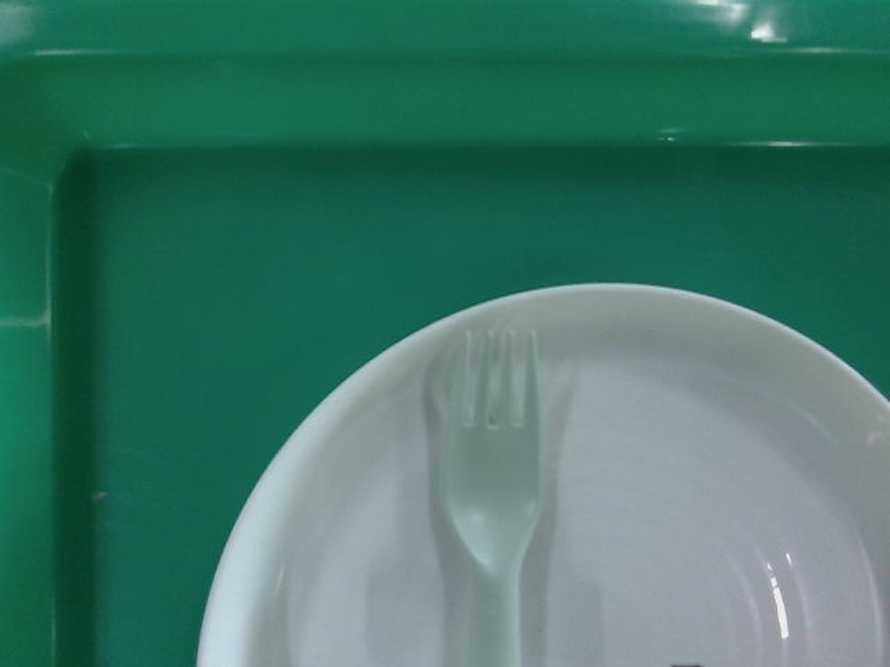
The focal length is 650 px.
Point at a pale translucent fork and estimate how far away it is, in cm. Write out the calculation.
Position in the image: (490, 473)
Edge pixels: (440, 498), (543, 498)
Span in pixels = 543 - 440 = 103 px
Physical span: about 2.6 cm
Distance from the camera = focal length * physical span / span in pixels = 650 * 2.6 / 103 = 16.4 cm
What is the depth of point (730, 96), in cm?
15.5
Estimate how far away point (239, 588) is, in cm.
14.9
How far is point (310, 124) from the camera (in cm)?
16.2
